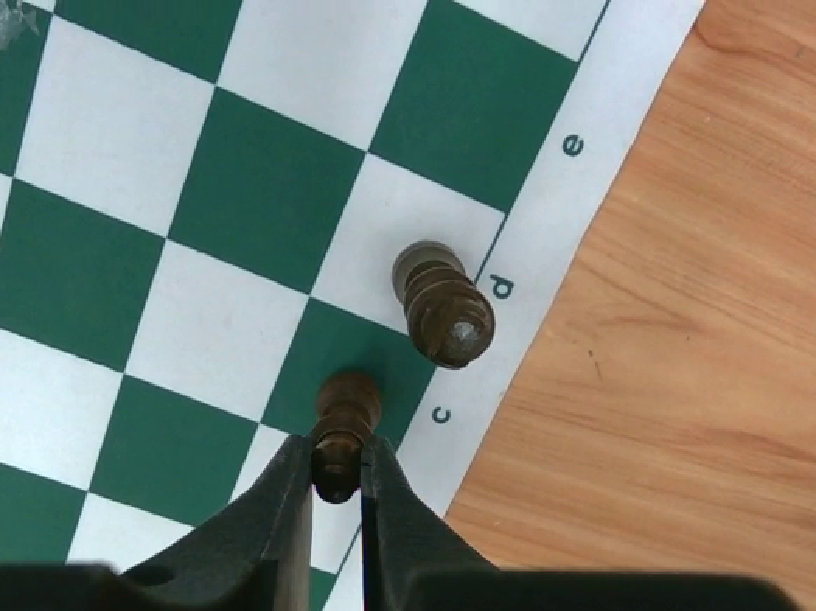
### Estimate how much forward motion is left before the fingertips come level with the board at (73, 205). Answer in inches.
About 1.9 in.

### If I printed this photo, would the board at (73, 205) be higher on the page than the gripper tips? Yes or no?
Yes.

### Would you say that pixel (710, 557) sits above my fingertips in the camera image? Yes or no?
No.

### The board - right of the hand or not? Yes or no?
No.

